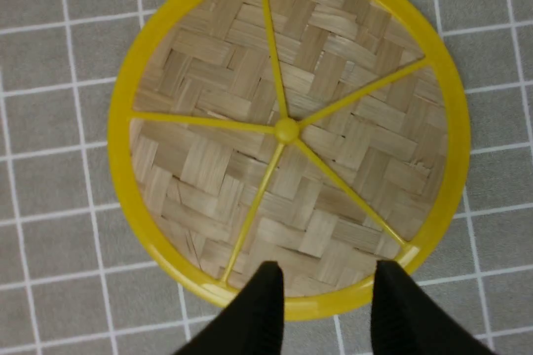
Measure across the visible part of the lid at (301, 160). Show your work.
Real span ≈ 21.0 cm
Endpoints: (110, 160), (469, 160)
Span in pixels = 469 − 110 = 359 px
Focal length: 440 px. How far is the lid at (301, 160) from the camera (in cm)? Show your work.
Distance = focal length × real span / span in pixels = 440 × 21.0 / 359 = 25.7 cm
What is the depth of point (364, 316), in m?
0.278
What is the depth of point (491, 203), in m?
0.279
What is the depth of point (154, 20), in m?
0.266
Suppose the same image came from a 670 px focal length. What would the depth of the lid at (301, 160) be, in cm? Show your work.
Distance = focal length × real span / span in pixels = 670 × 21.0 / 359 = 39.2 cm
